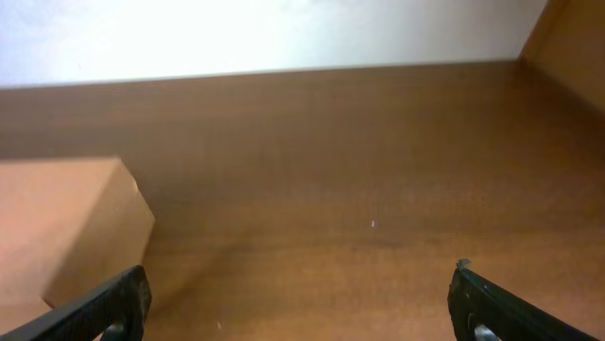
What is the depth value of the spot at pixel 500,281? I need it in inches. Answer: It's about 12.0 in away.
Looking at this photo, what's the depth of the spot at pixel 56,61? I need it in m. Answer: Estimated at 0.566 m.
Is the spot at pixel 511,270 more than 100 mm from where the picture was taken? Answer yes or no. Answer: Yes.
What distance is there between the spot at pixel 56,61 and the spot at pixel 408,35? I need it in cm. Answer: I'd say 67.6 cm.
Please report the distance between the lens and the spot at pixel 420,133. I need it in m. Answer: The depth is 0.477 m.
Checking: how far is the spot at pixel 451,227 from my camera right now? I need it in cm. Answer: Looks like 35.0 cm.
